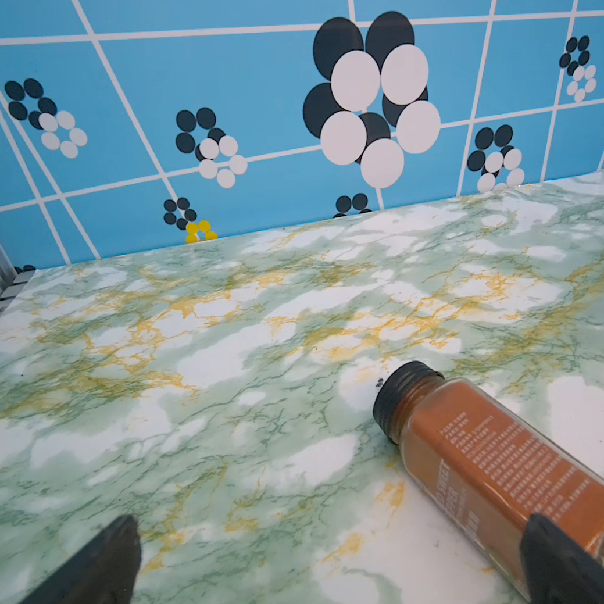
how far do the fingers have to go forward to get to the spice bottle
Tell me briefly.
Approximately 5.7 centimetres.
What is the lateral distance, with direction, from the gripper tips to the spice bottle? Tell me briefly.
Looks like 6.8 centimetres to the right.
